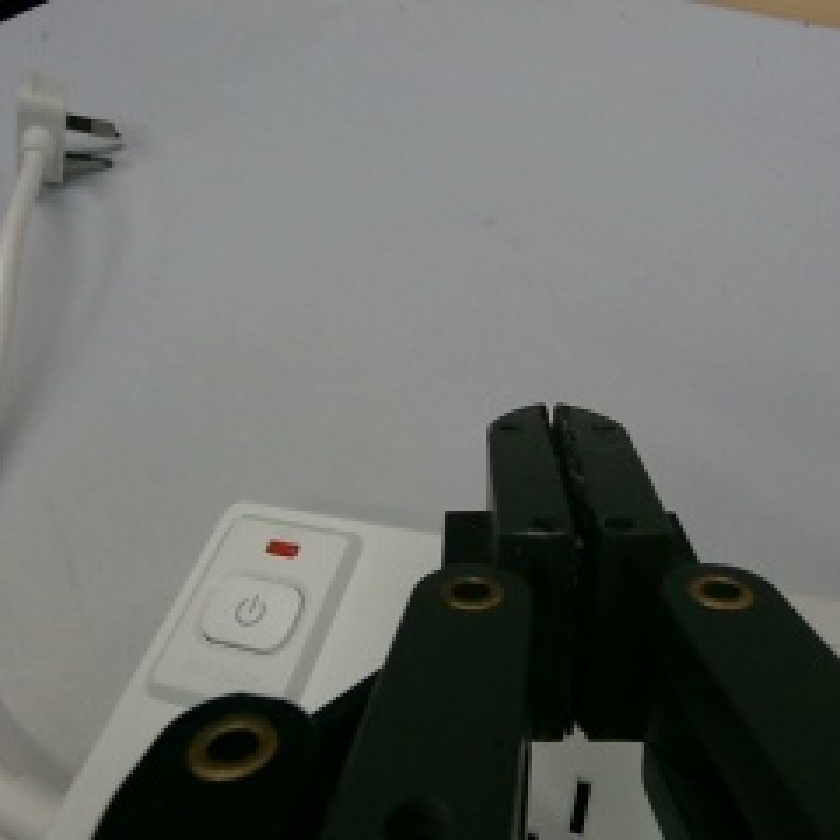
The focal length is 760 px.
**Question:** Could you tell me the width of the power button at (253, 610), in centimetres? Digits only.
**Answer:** 1.1

